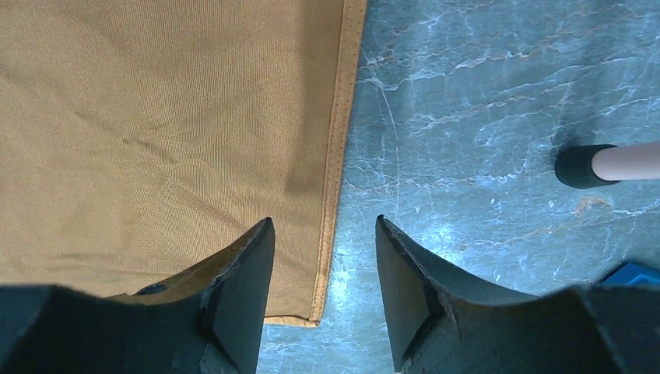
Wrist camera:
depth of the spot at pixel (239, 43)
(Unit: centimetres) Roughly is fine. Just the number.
13
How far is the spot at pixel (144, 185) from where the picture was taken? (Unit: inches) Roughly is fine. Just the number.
7
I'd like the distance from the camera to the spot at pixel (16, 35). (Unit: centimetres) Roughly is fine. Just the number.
13
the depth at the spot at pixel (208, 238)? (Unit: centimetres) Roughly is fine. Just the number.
19
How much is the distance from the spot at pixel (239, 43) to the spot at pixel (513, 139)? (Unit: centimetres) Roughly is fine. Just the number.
13
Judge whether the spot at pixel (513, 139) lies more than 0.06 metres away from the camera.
Yes.
